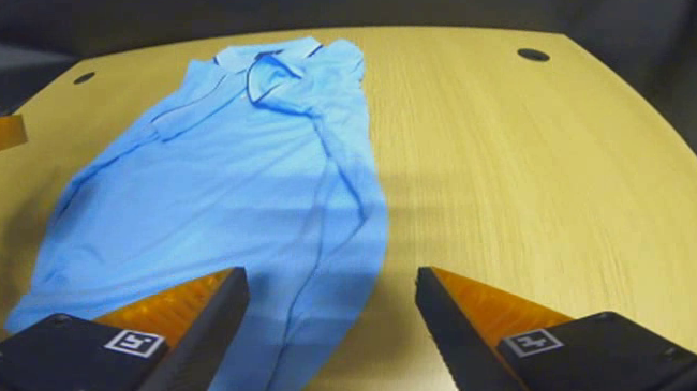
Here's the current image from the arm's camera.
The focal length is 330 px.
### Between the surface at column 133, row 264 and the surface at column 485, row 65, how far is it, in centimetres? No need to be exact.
Approx. 54 cm.

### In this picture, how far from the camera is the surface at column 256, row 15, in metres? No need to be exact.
Approx. 0.52 m.

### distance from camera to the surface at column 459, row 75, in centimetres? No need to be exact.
Approx. 42 cm.

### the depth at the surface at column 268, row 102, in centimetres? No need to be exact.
Approx. 37 cm.

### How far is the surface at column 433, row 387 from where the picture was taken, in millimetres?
Approx. 170 mm.

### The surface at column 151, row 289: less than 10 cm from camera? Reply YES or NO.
NO.

